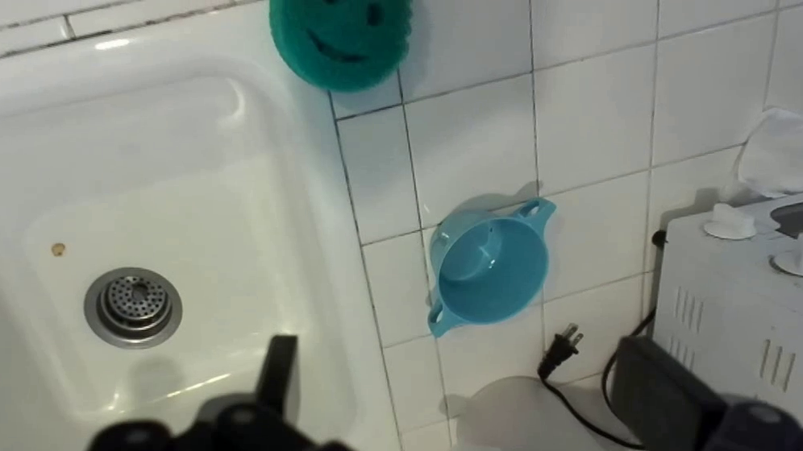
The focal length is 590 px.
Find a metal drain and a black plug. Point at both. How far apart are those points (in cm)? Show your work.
Metal drain: pixel (133, 300), depth ≈ 71.4 cm
Black plug: pixel (563, 345), depth ≈ 60.4 cm
Offset across the image ≈ 48.0 cm
Depth offset = 71.4 − 60.4 = 11.0 cm
Total distance = √(offset across the image² + depth offset²) = √(48.0² + 11.0²) = 49.2 cm
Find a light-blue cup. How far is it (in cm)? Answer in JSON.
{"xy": [488, 248], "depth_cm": 54.1}
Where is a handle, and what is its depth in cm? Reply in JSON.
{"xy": [538, 208], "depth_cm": 47.6}
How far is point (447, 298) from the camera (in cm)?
50.6
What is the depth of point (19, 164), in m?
0.61
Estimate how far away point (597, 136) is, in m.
0.52
